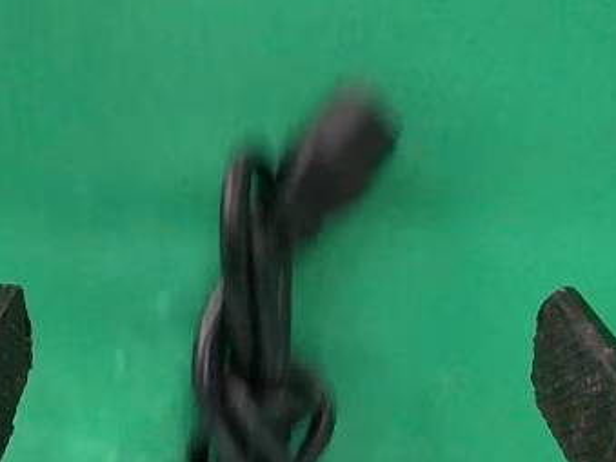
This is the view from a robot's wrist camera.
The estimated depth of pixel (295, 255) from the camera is 22.4 cm.
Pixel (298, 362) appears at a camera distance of 22.8 cm.
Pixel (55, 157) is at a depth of 21.9 cm.
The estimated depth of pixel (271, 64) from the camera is 22.4 cm.
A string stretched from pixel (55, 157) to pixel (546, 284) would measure 14.5 cm.
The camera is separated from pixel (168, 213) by 22.3 cm.
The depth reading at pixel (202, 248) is 22.4 cm.
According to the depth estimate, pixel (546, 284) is 23.5 cm from the camera.
